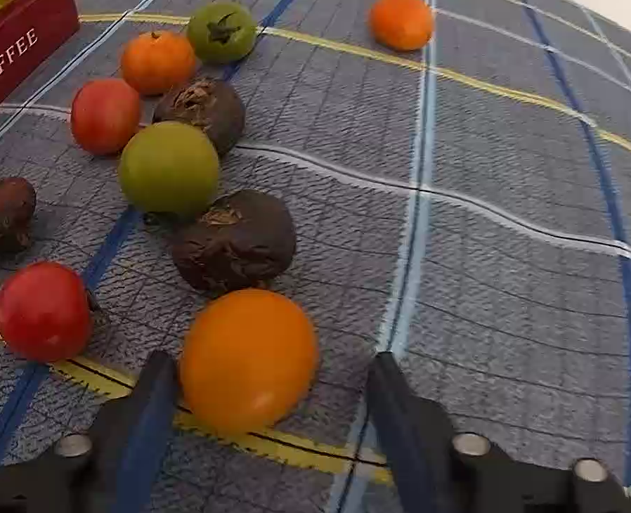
the depth at the spot at pixel column 307, row 479 in cm? Leave out the unit. 11.0
quick q: the spot at pixel column 211, row 104 under 38 cm from the cam? (Y/N) Y.
Okay, the spot at pixel column 321, row 38 versus the spot at pixel column 311, row 478: which one's closer to the camera? spot at pixel column 311, row 478
Camera distance of the spot at pixel column 145, row 211 in cm? Leave out the unit. 14.0
Quick one: depth of the spot at pixel column 594, row 254 in cm? Leave out the unit. 16.8
50 cm: is the spot at pixel column 482, row 175 farther than that from the camera? (Y/N) N.
